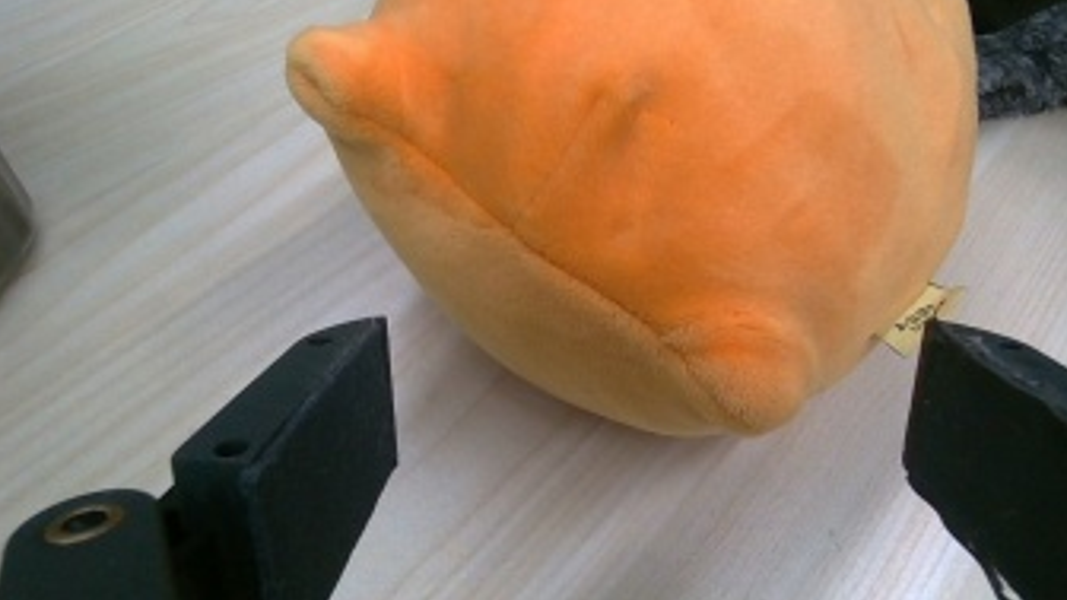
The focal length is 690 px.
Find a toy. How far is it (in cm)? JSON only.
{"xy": [665, 166], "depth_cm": 11.3}
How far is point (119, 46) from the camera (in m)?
0.23
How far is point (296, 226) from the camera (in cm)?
20.0
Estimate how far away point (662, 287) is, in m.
0.12
